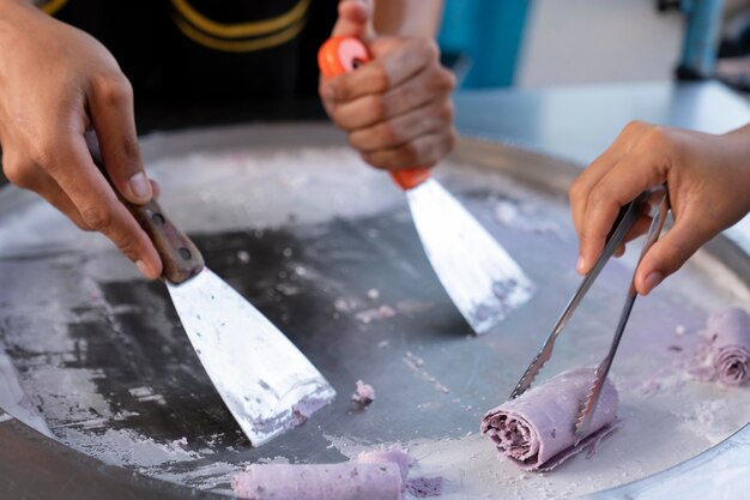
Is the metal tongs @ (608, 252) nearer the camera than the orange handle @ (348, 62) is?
Yes
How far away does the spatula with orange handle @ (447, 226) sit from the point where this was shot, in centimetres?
The camera is 83.9 cm from the spatula with orange handle @ (447, 226).
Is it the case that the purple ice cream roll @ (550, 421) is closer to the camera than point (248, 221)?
Yes
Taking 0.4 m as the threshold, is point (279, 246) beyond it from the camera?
Yes
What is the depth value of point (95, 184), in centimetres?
Depth: 69.2 cm.
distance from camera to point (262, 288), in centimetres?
I'd say 82.9 cm.
